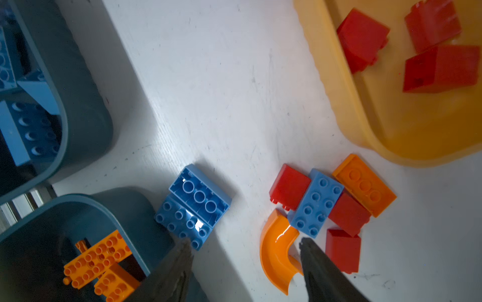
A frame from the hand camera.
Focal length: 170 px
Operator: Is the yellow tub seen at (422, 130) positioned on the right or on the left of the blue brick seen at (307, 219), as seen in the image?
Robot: Right.
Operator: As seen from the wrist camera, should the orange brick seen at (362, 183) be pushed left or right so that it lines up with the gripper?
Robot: Left.
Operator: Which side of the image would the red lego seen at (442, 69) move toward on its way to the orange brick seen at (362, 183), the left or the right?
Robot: Left.
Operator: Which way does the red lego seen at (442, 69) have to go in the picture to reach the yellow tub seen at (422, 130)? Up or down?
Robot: Down.
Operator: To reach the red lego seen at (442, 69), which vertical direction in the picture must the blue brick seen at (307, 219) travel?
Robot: Up.
